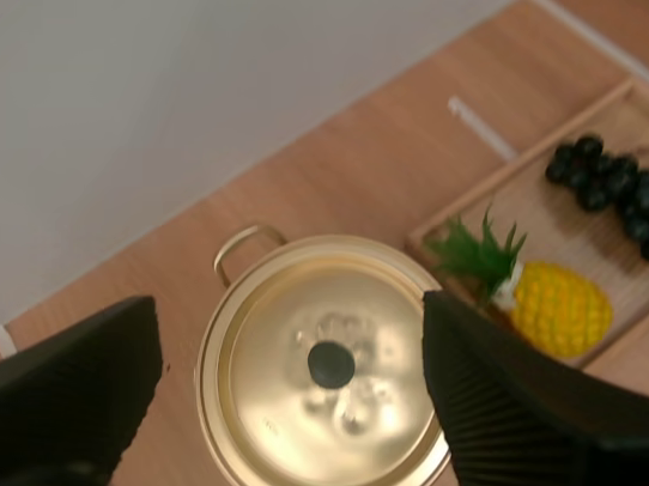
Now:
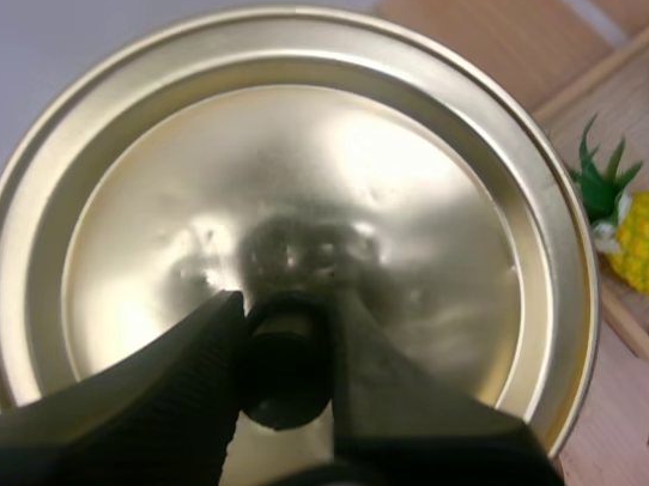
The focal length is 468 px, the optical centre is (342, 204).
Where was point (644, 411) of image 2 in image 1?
hidden
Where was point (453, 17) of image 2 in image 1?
[389, 132]
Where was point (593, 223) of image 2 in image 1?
[495, 284]
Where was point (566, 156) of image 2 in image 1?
[476, 240]
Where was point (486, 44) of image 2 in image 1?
[414, 153]
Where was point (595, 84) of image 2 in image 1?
[496, 185]
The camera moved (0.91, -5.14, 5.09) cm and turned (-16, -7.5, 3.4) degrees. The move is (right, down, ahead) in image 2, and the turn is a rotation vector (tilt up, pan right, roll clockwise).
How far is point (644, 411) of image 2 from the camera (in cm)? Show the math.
In image 1: hidden, so can't triangulate
Depth by eye ~ 28.6 cm
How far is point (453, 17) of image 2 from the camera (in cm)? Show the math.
In image 1: (389, 132)
Lens distortion: small
With the camera's turn undone = (389, 132) rotated by (16, 7.5, -3.4) degrees = (451, -20)
Disparity in y = -20 - 17 = -37 px
Pixels from centre = -20 - 204 = -224 px
Depth = (focal length * move down - pixels from centre * move ahead) / disparity = (468 * (-5.14) - (-224) * 5.09) / (-37) = (-2405.52 - (-1140.16)) / (-37) = -1265.36 / (-37) = 34.2 cm
